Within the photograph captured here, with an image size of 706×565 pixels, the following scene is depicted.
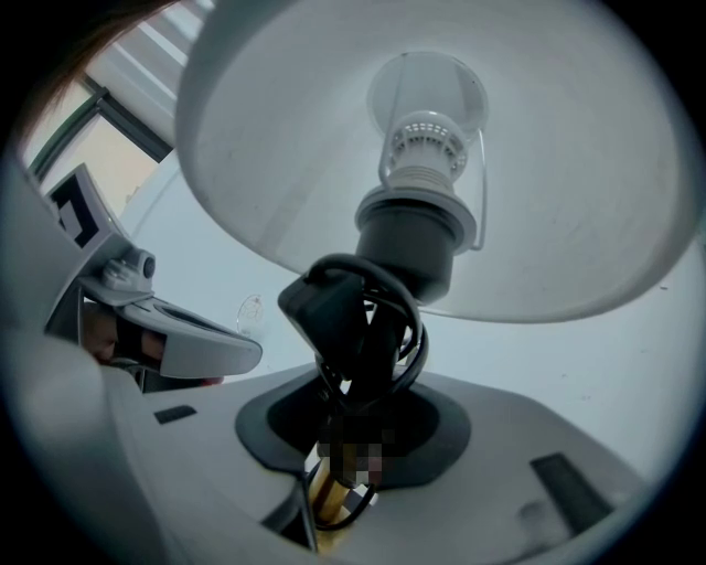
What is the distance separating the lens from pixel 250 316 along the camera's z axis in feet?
3.203

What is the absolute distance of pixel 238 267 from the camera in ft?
3.177

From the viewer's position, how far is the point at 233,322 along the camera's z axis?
90.0 centimetres

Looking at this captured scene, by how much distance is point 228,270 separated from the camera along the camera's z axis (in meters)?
0.927

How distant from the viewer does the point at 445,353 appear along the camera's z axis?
51.0 centimetres

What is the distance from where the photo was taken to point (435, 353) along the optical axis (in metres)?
0.523

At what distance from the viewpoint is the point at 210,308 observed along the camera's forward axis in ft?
2.692

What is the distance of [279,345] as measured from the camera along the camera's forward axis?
905 mm

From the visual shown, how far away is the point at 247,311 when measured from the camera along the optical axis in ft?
3.177

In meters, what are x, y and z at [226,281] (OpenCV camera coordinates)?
(-0.811, 0.008, 0.909)

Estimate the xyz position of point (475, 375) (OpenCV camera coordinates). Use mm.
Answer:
(399, 312, 431)
